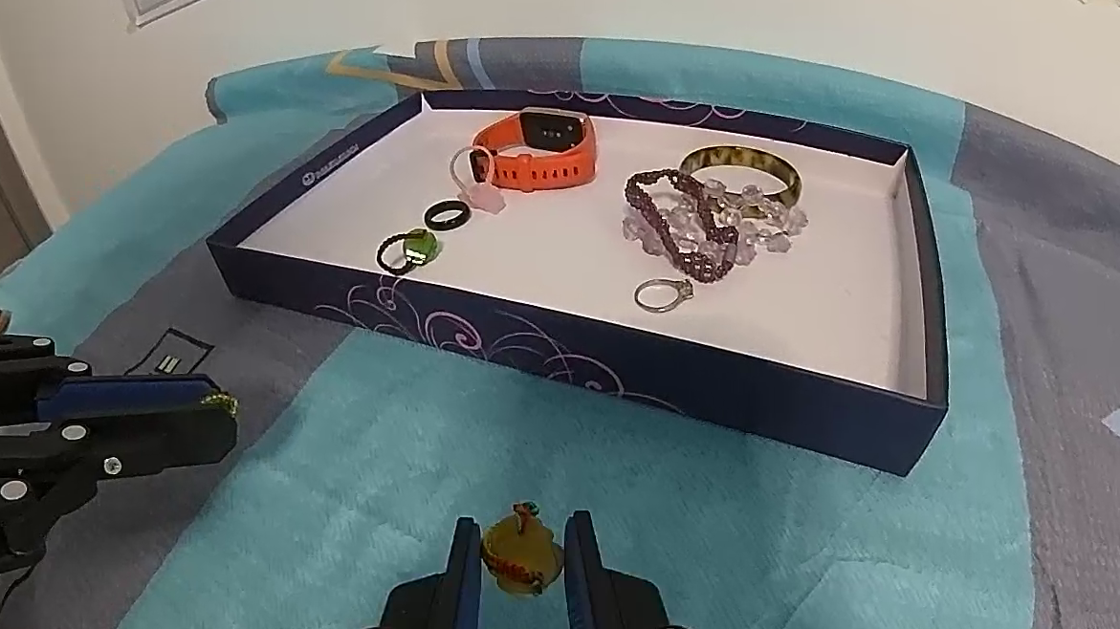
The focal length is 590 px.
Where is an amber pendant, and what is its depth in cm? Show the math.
Pixel: (522, 554)
Edge pixels: (500, 520), (545, 590)
Size in the image = √((545 - 500)² + (590 - 520)²) = 83 px
True size ≈ 1.8 cm
Depth = focal length × true size / size in the image = 590 × 1.8 / 83 = 12.8 cm
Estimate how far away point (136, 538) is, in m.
0.169
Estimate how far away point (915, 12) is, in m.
0.235
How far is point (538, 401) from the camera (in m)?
0.189
